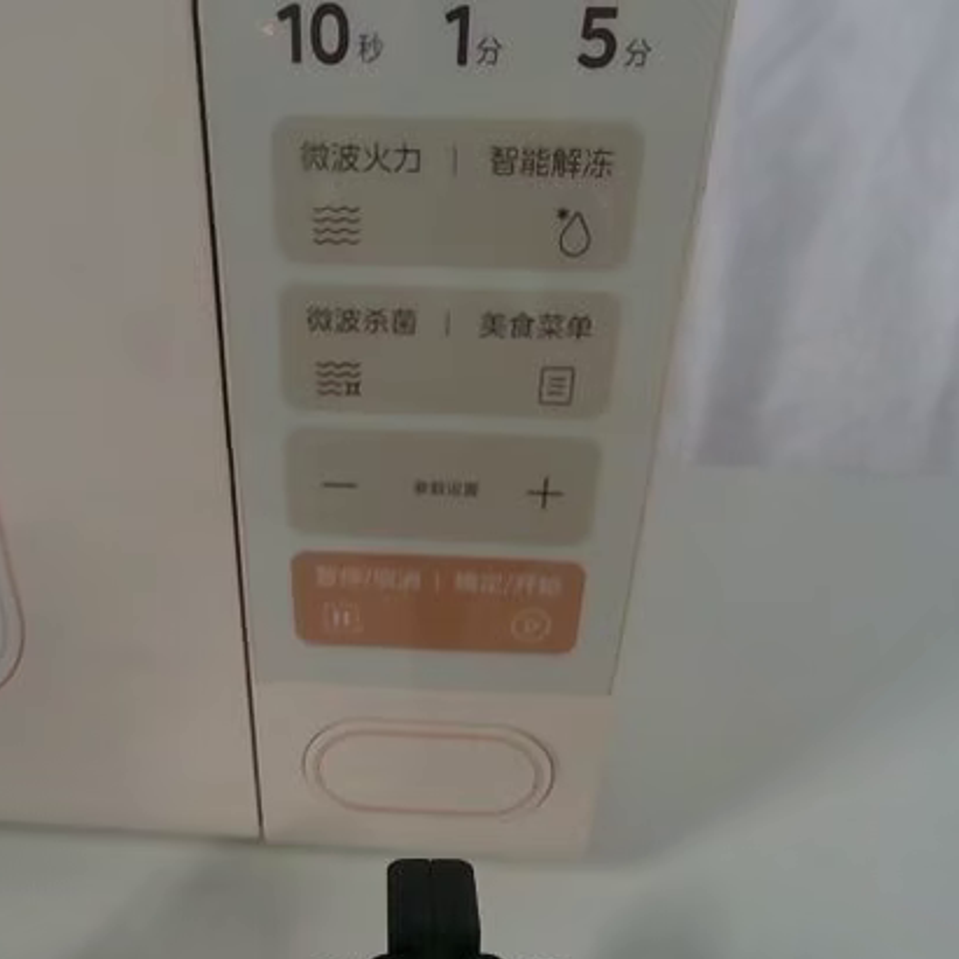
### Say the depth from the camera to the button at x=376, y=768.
Somewhere near 8 in.

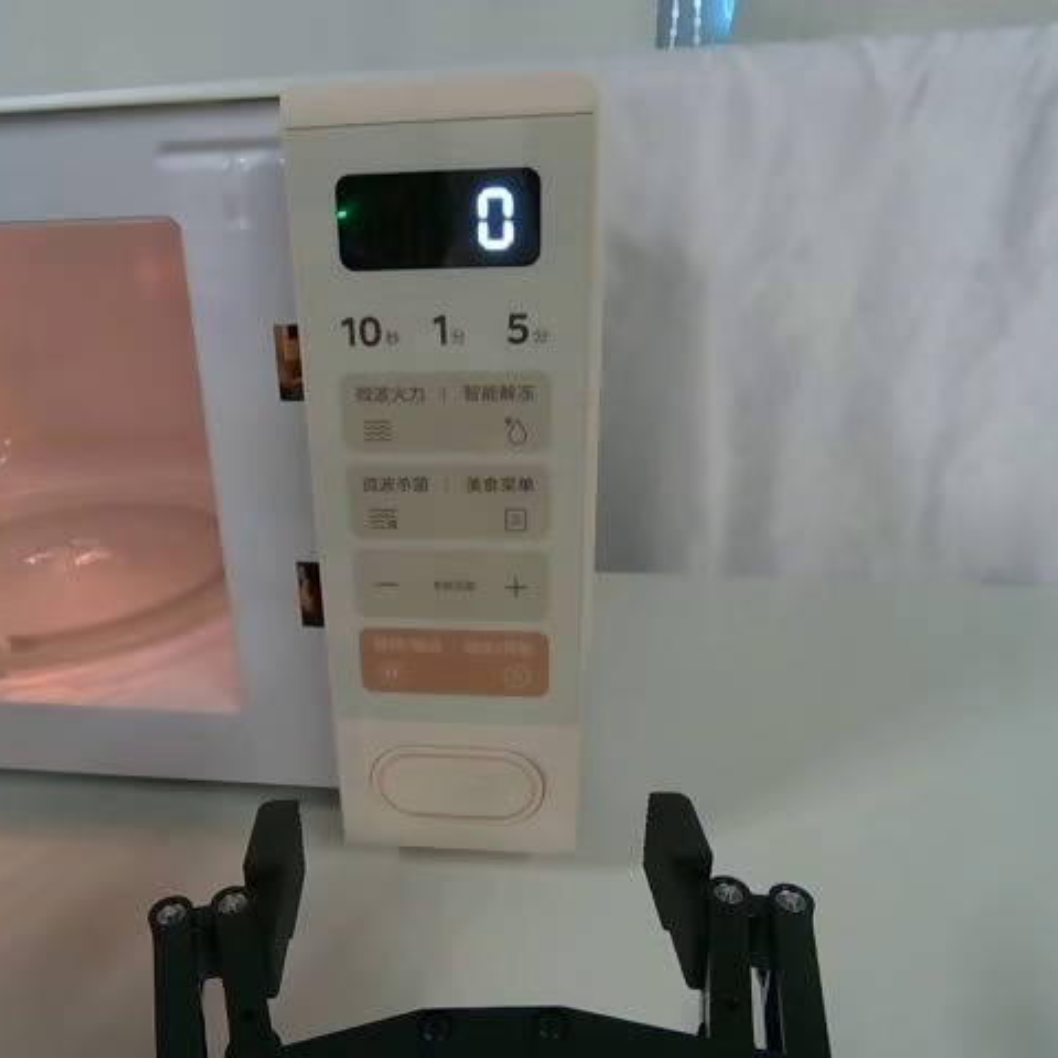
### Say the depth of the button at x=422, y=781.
Somewhere near 11 in.

